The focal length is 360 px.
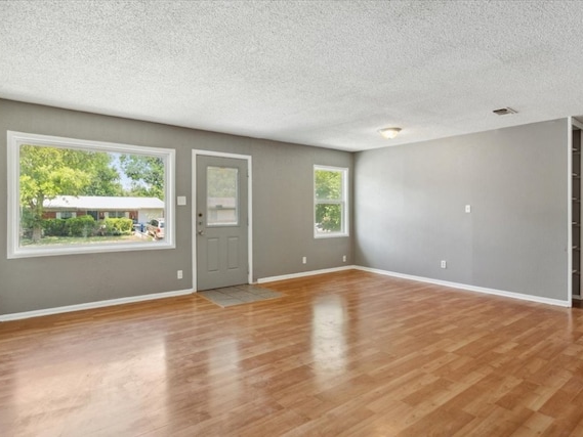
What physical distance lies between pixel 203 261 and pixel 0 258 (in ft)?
7.90

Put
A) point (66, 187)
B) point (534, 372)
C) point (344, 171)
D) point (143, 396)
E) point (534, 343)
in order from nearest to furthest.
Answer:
point (143, 396) < point (534, 372) < point (534, 343) < point (66, 187) < point (344, 171)

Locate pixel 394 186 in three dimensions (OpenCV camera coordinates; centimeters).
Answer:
(189, -58, 661)

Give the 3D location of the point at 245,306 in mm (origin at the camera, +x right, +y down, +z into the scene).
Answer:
(-594, 1126, 4544)

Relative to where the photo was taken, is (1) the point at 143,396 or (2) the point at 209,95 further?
(2) the point at 209,95

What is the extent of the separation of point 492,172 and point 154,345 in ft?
16.5

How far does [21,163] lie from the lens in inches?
155

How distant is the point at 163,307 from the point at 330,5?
150 inches

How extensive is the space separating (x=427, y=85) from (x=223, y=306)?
134 inches

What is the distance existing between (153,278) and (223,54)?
3.28 m

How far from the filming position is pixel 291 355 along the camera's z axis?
3.01 meters

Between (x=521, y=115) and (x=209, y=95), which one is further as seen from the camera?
(x=521, y=115)

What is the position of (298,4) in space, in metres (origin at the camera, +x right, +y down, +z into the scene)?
(0.04, -1.24, 2.07)

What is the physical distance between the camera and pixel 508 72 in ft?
10.2

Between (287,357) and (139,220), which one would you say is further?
(139,220)

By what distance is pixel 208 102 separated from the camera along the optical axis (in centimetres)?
396

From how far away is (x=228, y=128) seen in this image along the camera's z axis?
520 centimetres

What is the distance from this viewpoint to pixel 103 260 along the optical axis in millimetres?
4446

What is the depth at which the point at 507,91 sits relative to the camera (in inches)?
142

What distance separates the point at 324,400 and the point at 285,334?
127cm

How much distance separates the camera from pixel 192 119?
4668 millimetres

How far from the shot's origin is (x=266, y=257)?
608 centimetres

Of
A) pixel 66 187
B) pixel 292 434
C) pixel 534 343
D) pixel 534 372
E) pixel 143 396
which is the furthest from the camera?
pixel 66 187
